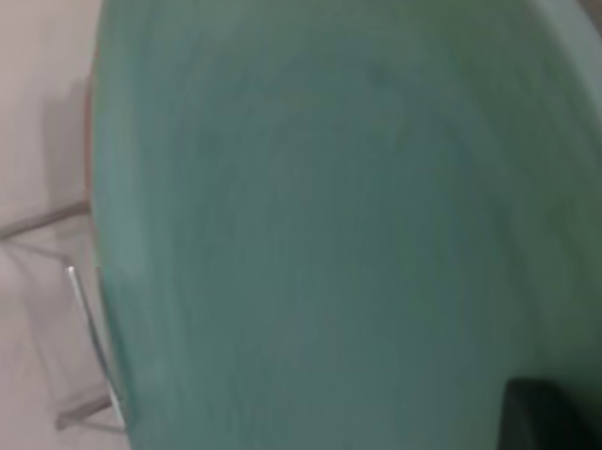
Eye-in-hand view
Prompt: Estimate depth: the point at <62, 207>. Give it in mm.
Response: Around 326 millimeters

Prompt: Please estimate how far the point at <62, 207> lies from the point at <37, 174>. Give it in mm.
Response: Around 18 millimeters

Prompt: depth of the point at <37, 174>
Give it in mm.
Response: Around 323 millimeters

